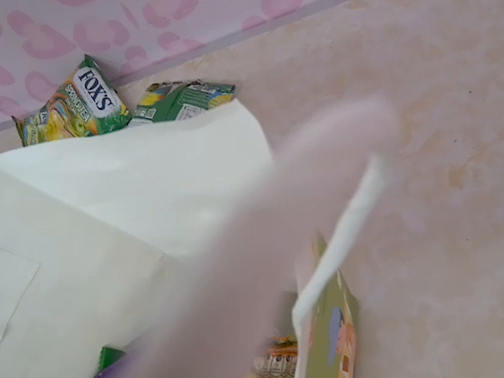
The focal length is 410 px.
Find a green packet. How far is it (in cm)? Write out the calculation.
Pixel: (170, 101)
Edges: (137, 104), (233, 95)
Size in the image = sqrt((233 - 137)^2 + (104 - 95)^2) = 96 px
Actual size: about 11.9 cm
Depth = focal length * actual size / size in the image = 410 * 11.9 / 96 = 50.8 cm
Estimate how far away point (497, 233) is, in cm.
33.6
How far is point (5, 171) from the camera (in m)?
0.18
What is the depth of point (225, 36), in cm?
55.6
